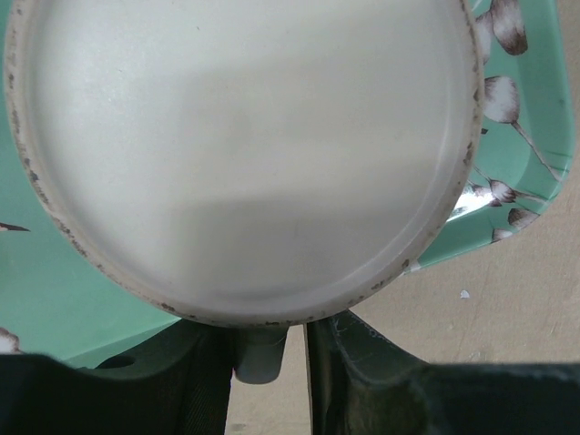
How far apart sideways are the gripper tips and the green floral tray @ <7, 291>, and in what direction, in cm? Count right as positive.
-15.1
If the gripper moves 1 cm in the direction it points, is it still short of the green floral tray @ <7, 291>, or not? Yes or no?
Yes.
